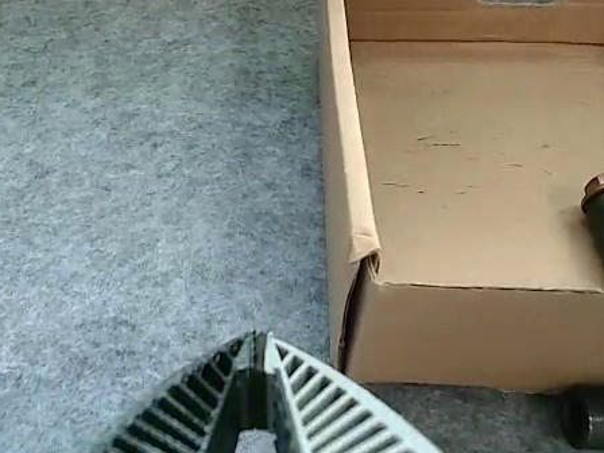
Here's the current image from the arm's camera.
* **which nearer point (281,23) or the box seen at (504,335):** box seen at (504,335)
* **lens-to-point (101,417) distance (centimetres):** 18.2
* **point (228,194) vs point (181,42) closest:** point (228,194)
* **closest to lens, point (397,266) or point (539,113):** point (397,266)
* **Distance (the box seen at (504,335), point (101,417)) (centimetres):** 12.0
* **real distance point (281,23) to point (397,266) (centimetres):** 15.8
* **point (441,217) depth (from camera) (centimetres):** 23.5
